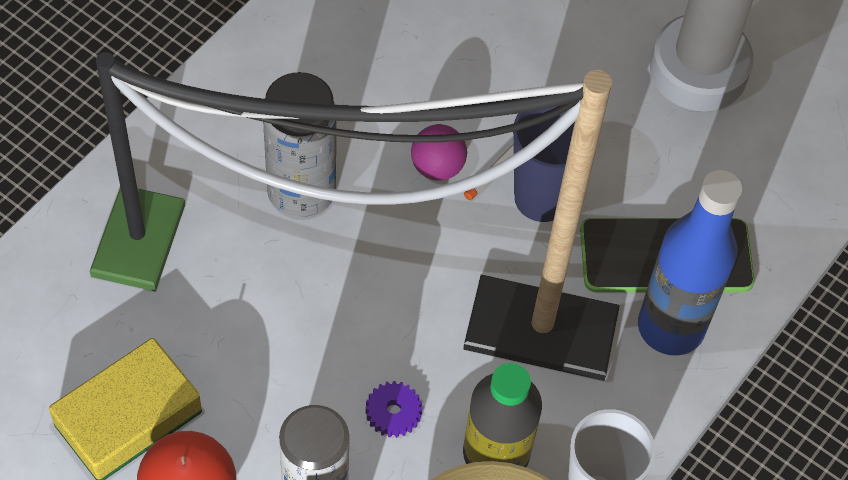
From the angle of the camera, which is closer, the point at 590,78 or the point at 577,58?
the point at 590,78

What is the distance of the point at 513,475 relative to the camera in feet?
4.730

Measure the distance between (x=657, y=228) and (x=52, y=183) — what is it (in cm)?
121.1

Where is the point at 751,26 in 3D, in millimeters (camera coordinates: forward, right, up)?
(1730, 315, 205)

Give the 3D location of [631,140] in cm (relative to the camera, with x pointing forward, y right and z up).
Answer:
(165.9, 19.1, 9.2)

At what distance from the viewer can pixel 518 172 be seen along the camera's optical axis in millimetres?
1557

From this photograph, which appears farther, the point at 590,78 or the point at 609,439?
the point at 609,439

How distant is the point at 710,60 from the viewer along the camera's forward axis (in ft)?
5.367

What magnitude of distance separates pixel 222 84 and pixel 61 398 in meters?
0.357

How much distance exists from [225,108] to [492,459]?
1.163 ft

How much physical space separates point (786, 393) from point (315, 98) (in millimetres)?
1174

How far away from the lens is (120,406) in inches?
57.69

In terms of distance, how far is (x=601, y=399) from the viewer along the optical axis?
152.8 cm

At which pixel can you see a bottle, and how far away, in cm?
(692, 269), 142.7 cm

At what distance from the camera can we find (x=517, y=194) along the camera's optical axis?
159.6 cm

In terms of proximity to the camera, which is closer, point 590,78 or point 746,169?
point 590,78

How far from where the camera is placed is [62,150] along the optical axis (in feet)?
8.499

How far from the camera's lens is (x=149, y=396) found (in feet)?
4.826
